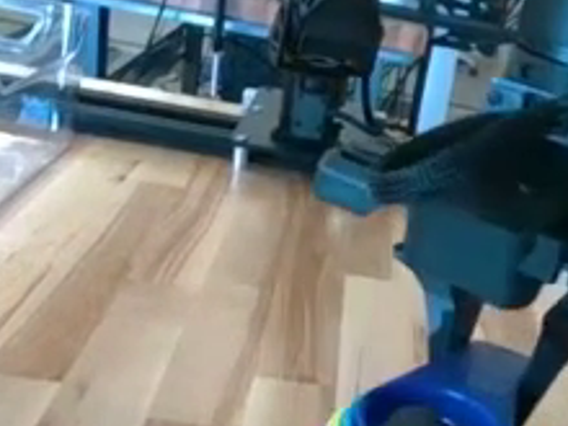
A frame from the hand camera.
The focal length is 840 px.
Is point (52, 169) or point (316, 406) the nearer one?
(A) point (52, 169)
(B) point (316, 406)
B
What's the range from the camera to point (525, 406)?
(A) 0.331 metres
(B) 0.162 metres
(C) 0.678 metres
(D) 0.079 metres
A
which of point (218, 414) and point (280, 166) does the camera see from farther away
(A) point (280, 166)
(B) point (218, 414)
A
